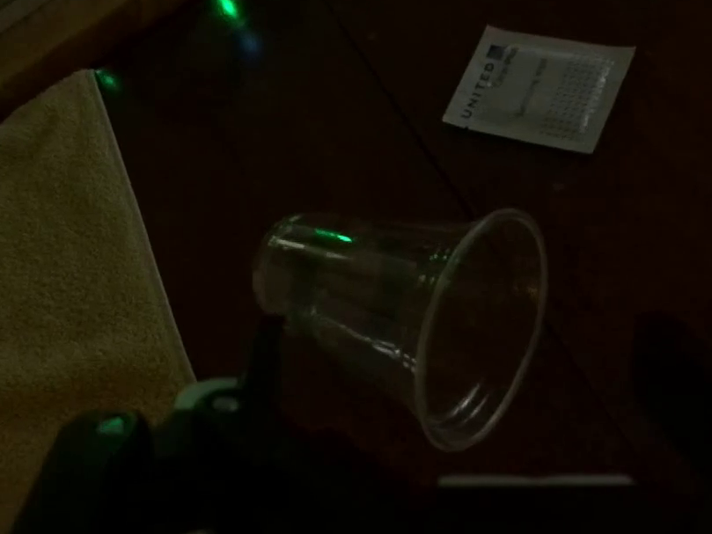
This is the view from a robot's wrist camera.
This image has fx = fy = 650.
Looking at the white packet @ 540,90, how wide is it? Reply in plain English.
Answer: The white packet @ 540,90 has a width of 78 millimeters.
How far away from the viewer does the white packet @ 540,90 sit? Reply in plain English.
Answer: The distance from the camera to the white packet @ 540,90 is 325 millimeters.
